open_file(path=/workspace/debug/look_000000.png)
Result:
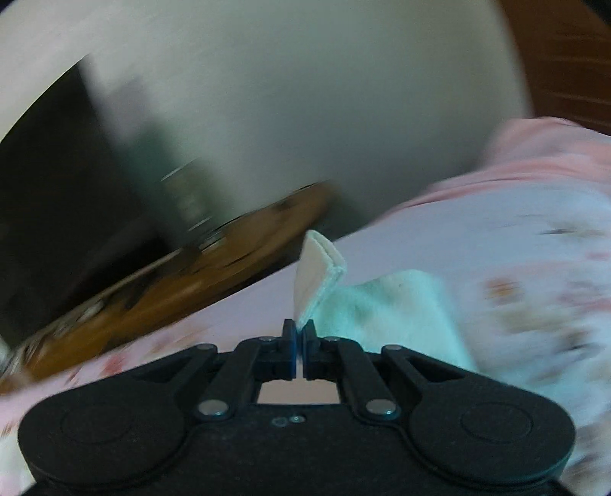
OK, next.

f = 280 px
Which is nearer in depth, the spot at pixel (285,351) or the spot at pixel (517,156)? The spot at pixel (285,351)
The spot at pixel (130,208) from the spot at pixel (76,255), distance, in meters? About 0.272m
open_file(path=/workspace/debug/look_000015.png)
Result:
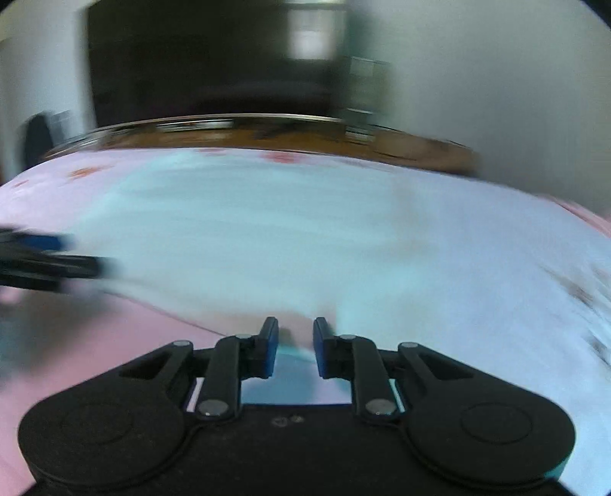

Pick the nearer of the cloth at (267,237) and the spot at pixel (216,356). The spot at pixel (216,356)
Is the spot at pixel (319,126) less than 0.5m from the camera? No
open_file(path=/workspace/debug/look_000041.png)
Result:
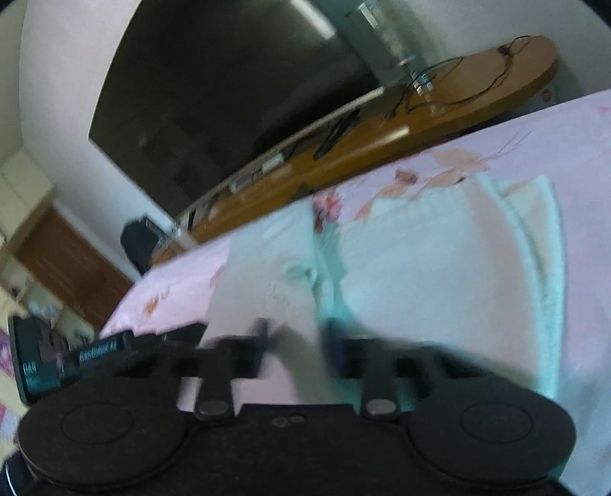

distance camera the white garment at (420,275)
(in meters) About 0.146m
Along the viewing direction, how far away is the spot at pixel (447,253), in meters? About 0.142m
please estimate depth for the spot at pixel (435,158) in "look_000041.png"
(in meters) About 0.220m
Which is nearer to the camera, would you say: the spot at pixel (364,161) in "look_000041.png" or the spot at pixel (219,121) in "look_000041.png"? The spot at pixel (364,161) in "look_000041.png"
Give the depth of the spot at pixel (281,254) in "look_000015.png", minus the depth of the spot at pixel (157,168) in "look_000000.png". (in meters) -0.710m
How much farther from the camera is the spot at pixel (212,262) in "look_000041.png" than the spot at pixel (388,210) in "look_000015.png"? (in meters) 0.159m
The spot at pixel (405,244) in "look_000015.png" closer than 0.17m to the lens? No
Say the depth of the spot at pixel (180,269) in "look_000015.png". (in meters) About 0.182m
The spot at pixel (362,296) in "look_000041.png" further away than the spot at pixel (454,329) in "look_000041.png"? Yes
